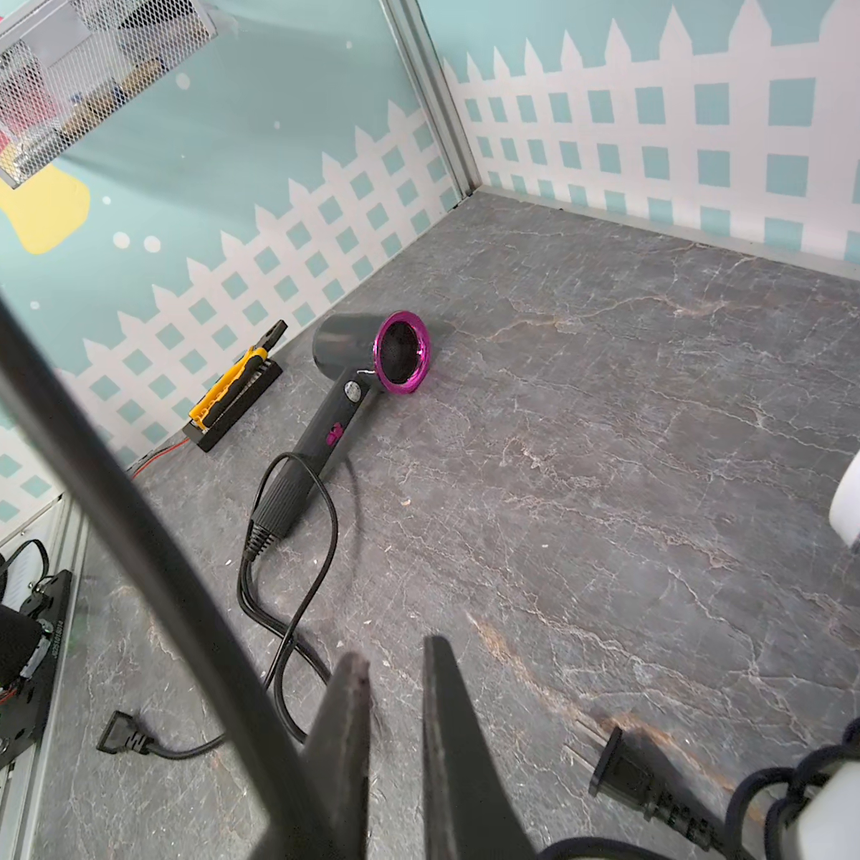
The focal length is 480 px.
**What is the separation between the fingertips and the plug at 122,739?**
38.8 cm

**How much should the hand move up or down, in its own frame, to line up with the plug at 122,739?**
28.5 cm down

